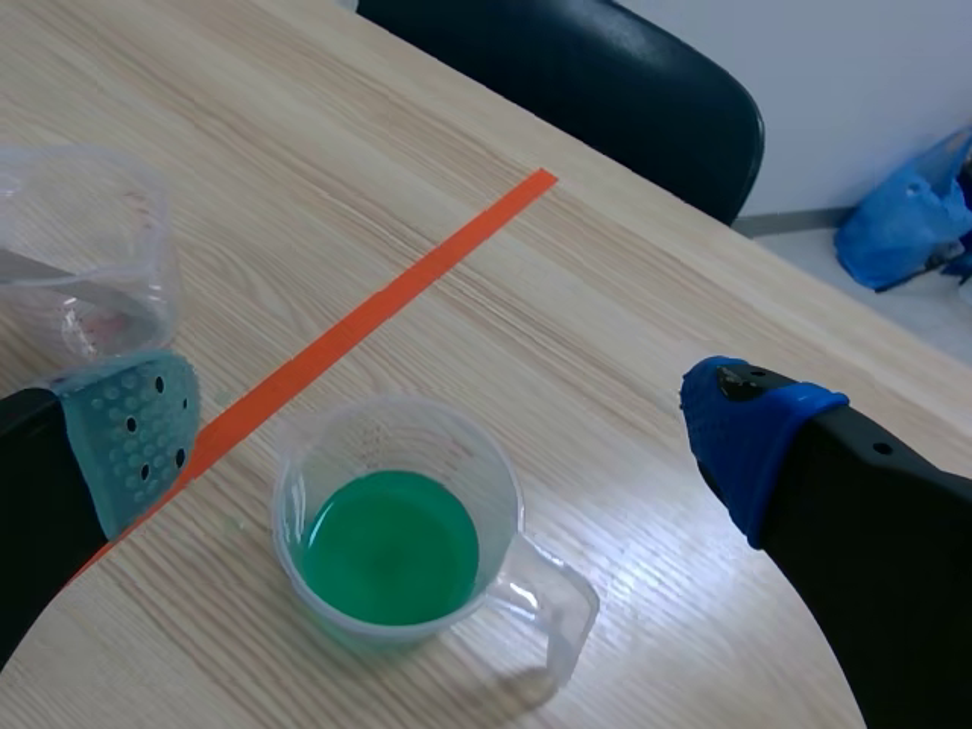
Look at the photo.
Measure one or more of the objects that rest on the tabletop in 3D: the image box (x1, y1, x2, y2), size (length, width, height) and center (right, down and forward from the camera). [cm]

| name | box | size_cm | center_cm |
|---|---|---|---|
| clear plastic measuring cup | [273, 398, 600, 686] | [18.5, 9.3, 8.4] | [-3.3, 7.9, 25.7] |

